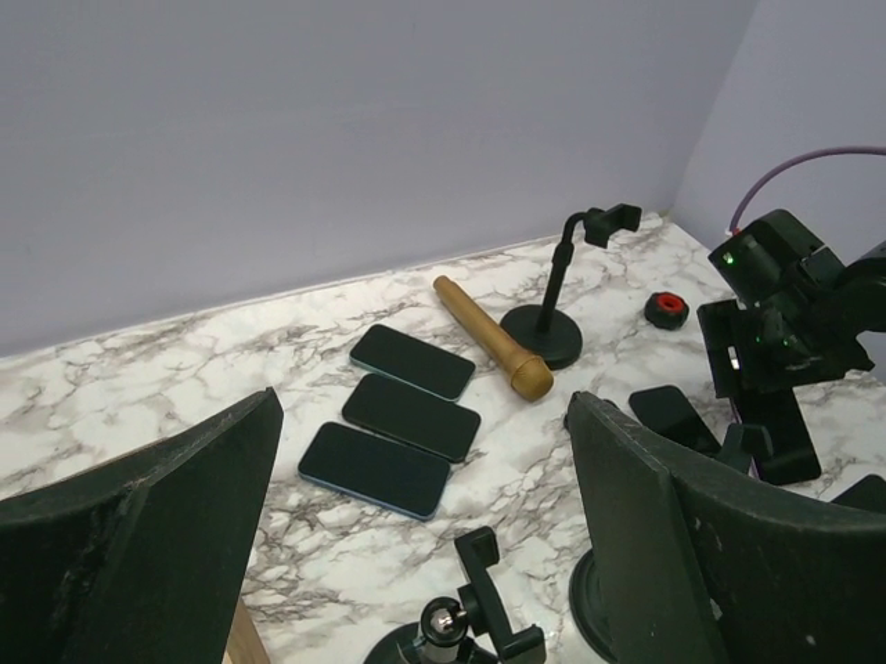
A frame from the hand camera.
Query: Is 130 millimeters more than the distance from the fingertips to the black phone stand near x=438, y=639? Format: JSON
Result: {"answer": false}
